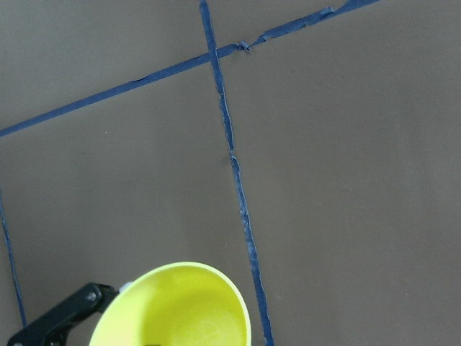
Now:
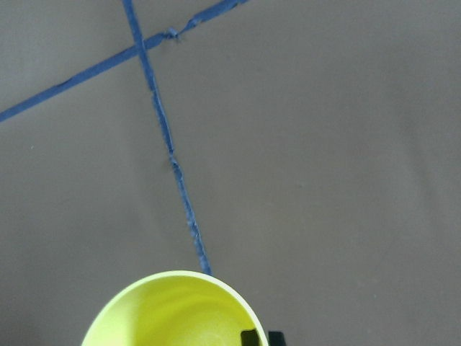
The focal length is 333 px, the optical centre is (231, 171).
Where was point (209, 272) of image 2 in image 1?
[255, 257]
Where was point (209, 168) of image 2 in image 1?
[264, 166]
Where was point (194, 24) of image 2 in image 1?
[265, 40]
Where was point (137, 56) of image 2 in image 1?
[209, 62]
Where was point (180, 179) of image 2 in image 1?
[237, 173]
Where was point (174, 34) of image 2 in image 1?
[245, 47]
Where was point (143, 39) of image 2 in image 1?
[217, 48]
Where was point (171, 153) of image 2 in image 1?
[231, 149]
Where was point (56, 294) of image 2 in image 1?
[114, 263]
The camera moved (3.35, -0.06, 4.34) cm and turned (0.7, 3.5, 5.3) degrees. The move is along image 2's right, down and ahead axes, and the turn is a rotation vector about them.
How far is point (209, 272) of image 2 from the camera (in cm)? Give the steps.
Match in image 1: (255, 257)
Lens distortion: small
With the camera's turn undone = (255, 257) rotated by (-0.7, -3.5, -5.3) degrees = (243, 259)
Disparity in x = 243 − 209 = 34 px
Pixels from centre = 243 − 231 = 12 px
Depth = (focal length × move right − pixels from centre × move ahead) / disparity = (333 × 3.35 − 12 × 4.34) / 34 = (1115.55 − 52.08) / 34 = 1063.47 / 34 = 31.3 cm
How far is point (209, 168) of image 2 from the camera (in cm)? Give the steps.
Match in image 1: (264, 166)
Lens distortion: small
With the camera's turn undone = (264, 166) rotated by (-0.7, -3.5, -5.3) degrees = (243, 168)
Disparity in x = 243 − 209 = 34 px
Pixels from centre = 243 − 231 = 12 px
Depth = (focal length × move right − pixels from centre × move ahead) / disparity = (333 × 3.35 − 12 × 4.34) / 34 = (1115.55 − 52.08) / 34 = 1063.47 / 34 = 31.3 cm
